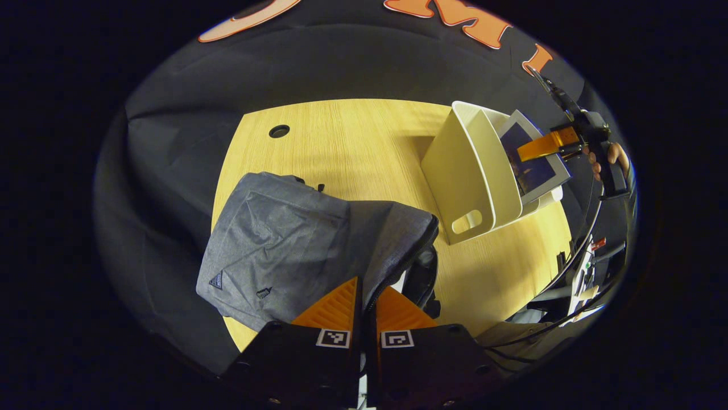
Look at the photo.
* **closer to viewer the surface at (496, 285) vs the surface at (298, 89):** surface at (496, 285)
* **closer to viewer the surface at (268, 87) vs the surface at (250, 227):** surface at (250, 227)
* **closer to viewer the surface at (314, 226) vs the pale wooden table located at (352, 148):** surface at (314, 226)
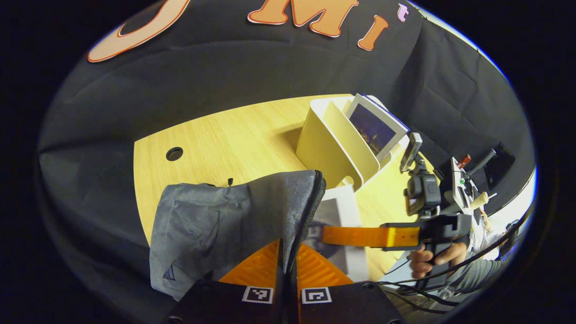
* **closer to viewer the surface at (387, 218) vs the grey schoolbag located at (222, 219):** grey schoolbag located at (222, 219)
* **closer to viewer the surface at (173, 121) vs the surface at (336, 83):** surface at (173, 121)
* **closer to viewer the surface at (271, 91) vs the wooden table located at (228, 135):** wooden table located at (228, 135)
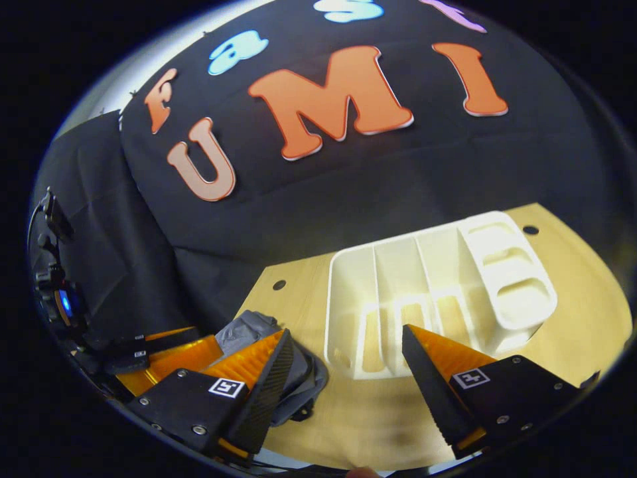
* **closer to viewer the cream bookshelf located at (436, 292) vs the black cloth wall located at (376, 179):** cream bookshelf
* **closer to viewer the surface at (346, 102) vs the surface at (460, 230):** surface at (460, 230)
* **closer to viewer the surface at (308, 324) vs the surface at (230, 177):** surface at (308, 324)
